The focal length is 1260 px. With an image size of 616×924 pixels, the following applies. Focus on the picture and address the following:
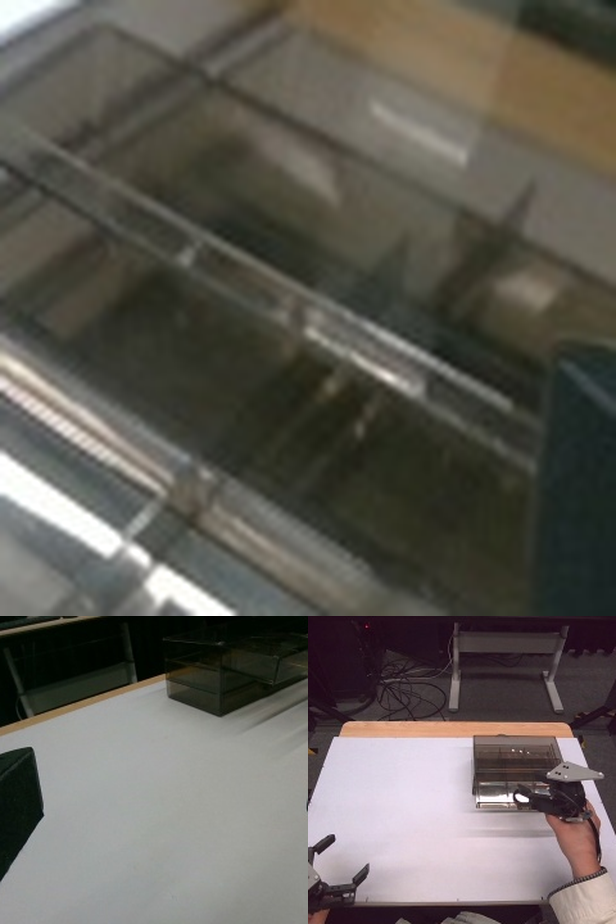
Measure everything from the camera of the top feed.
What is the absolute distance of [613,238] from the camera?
0.955 ft

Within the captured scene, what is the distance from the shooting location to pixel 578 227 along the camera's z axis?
0.964 feet

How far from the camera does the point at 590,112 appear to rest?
28.5 centimetres

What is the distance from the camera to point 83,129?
244mm

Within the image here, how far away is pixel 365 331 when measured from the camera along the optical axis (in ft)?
0.635

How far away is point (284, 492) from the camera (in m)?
0.202
